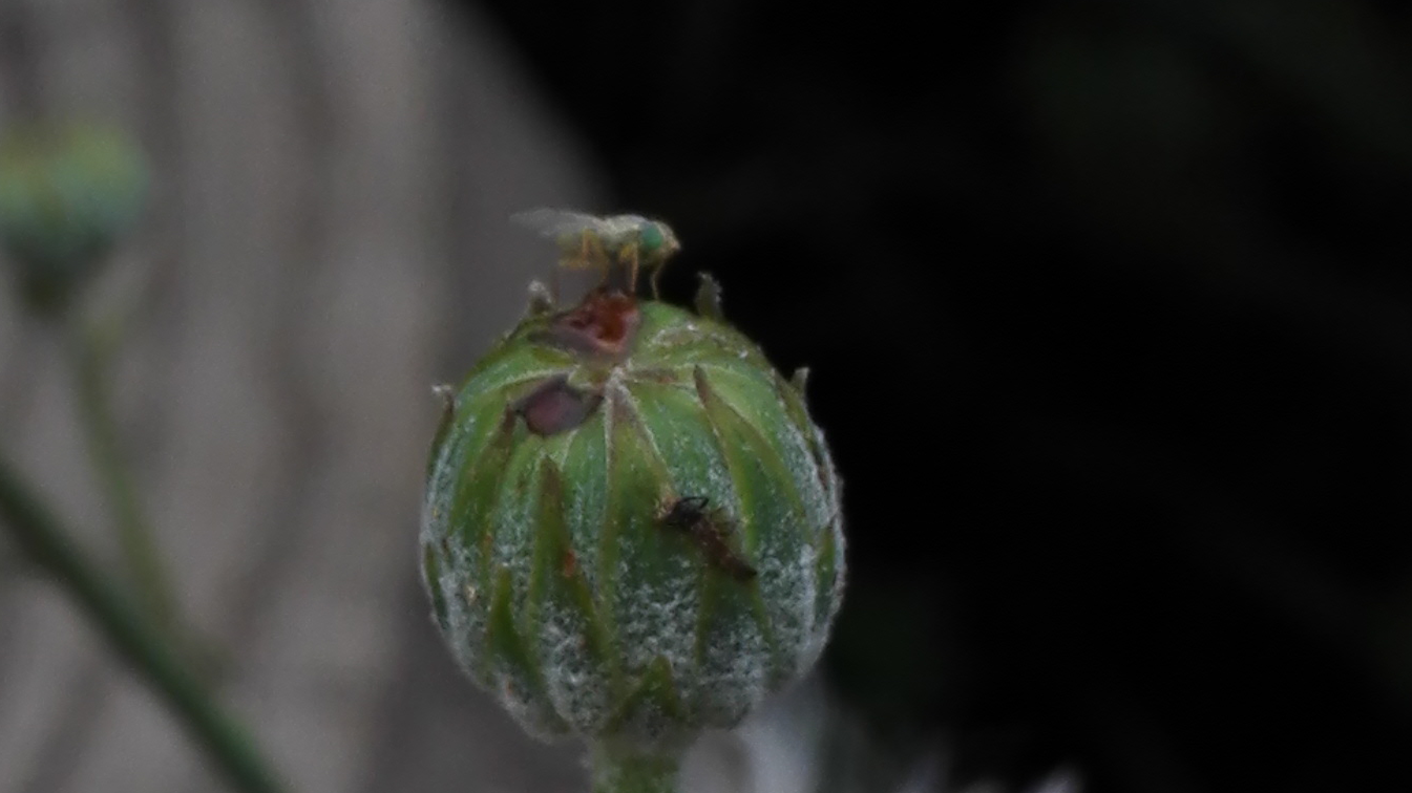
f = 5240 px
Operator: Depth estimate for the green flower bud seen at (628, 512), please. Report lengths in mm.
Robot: 113 millimeters
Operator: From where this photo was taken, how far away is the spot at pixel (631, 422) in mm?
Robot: 113 millimeters
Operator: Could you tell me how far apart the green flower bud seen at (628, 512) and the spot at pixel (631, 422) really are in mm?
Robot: 2 millimeters
